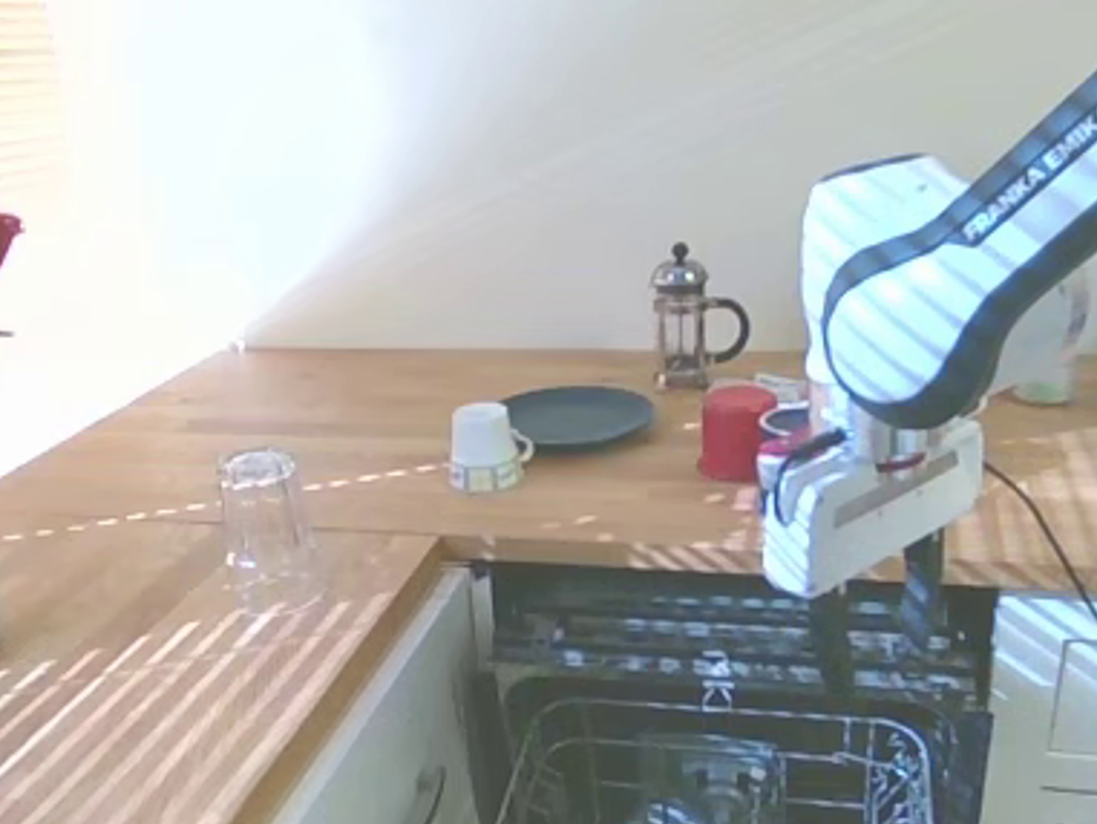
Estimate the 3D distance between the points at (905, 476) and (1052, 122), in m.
0.298
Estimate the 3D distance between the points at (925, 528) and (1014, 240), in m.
0.296
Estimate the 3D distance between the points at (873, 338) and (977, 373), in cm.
5.2
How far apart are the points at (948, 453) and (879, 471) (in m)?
0.085
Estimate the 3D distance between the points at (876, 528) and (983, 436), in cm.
11.6
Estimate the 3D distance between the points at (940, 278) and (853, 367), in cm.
6.3
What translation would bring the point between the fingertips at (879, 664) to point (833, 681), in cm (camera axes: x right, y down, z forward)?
-4.0, 0.8, -2.6
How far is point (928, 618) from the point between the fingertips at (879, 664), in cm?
4.9
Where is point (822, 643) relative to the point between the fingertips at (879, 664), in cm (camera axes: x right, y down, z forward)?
-5.1, -1.9, -3.6
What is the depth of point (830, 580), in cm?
73.3
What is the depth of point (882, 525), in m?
0.752
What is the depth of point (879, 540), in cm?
75.3
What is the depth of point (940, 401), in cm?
57.9
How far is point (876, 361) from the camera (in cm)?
58.3
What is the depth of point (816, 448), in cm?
71.6
